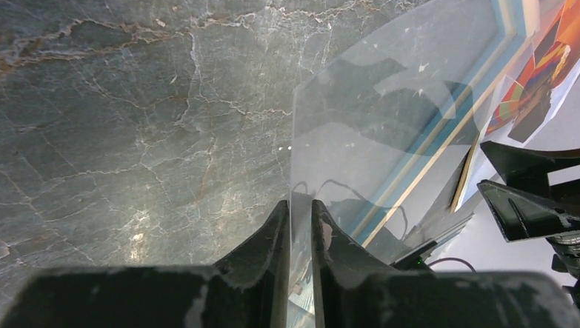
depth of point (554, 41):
35cm
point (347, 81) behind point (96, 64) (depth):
8cm
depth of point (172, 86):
13cm
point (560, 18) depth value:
32cm
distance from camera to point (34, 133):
11cm
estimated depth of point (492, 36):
26cm
